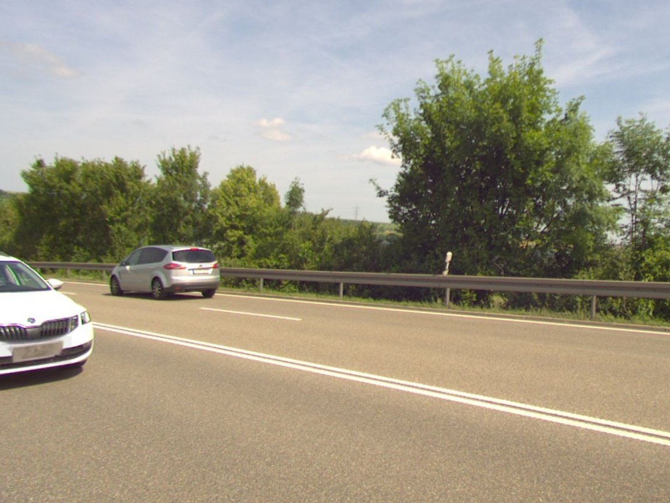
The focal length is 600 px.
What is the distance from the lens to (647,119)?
13805mm

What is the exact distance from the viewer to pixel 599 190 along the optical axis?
15.9 m

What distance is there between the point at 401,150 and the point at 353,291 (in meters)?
5.08

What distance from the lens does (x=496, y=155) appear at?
17.8 meters

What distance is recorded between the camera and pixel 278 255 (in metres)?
24.3

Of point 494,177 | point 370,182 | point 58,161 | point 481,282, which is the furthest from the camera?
point 58,161

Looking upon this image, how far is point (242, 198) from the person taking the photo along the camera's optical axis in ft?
99.3

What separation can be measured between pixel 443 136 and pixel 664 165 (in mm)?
7030

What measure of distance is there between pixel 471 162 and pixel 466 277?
3.30 meters

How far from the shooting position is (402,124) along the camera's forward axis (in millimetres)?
18056

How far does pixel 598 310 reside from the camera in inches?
556

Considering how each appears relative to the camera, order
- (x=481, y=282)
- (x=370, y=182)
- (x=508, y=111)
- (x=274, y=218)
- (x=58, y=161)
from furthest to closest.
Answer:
(x=58, y=161) → (x=274, y=218) → (x=370, y=182) → (x=508, y=111) → (x=481, y=282)

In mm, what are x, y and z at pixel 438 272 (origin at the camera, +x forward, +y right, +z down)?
(17786, 3069, 601)

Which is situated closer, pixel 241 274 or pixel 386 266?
pixel 241 274

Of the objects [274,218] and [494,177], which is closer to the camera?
[494,177]

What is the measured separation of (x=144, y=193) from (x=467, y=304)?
2606cm

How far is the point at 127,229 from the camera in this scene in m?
37.7

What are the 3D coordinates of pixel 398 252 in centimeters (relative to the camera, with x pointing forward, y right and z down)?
(1942, 204, 4)

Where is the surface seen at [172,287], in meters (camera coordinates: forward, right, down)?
(18.26, -4.58, 1.00)

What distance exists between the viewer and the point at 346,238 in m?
22.9

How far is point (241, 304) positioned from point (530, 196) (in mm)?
8762

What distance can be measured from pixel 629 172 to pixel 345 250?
1077cm

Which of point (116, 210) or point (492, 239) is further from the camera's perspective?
point (116, 210)
